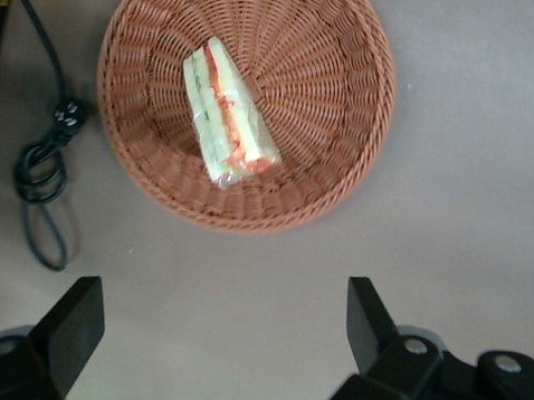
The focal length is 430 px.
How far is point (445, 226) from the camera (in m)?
0.507
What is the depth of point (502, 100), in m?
0.466
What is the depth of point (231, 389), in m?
0.587
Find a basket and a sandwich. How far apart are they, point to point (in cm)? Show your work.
Basket: at (335, 28), depth ≈ 43.9 cm
Sandwich: at (227, 123), depth ≈ 38.5 cm
Difference across the image ≈ 14.5 cm
Depth difference = 43.9 - 38.5 = 5.4 cm
Distance = √(difference across the image² + depth difference²) = √(14.5² + 5.4²) = 15.5 cm
